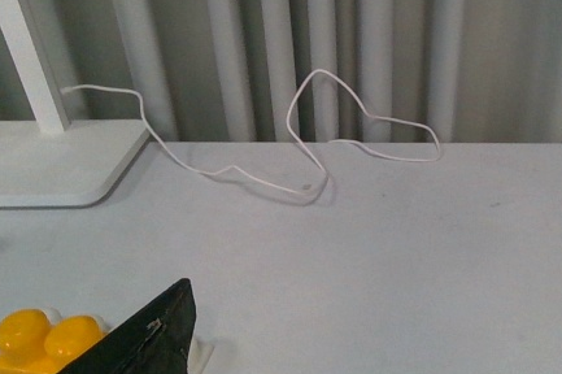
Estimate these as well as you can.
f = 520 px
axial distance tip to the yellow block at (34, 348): 4.8 inches
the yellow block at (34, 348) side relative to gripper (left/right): left
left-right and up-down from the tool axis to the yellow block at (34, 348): left 7.3 inches, down 6.1 inches
